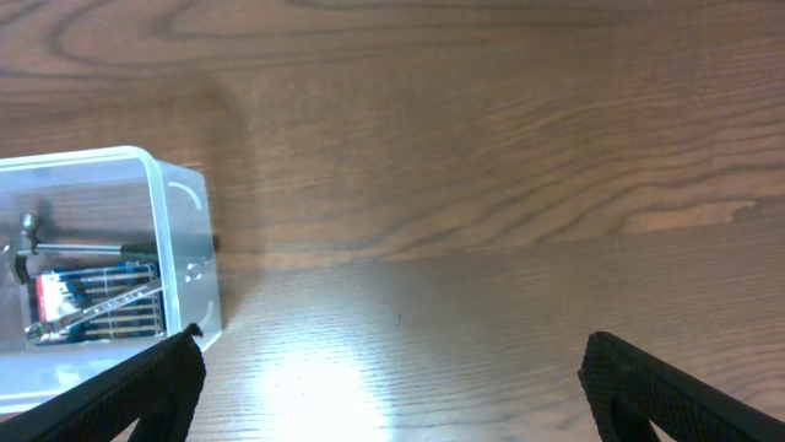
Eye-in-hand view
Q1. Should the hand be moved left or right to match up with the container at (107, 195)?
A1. I'm going with left.

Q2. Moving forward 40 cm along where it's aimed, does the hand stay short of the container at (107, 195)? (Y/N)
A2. N.

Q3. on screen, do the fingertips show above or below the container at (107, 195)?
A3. The fingertips appear below the container at (107, 195) in the picture.

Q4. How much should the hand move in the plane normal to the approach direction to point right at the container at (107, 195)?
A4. Go 27.8 cm to the left and 6.8 cm down.

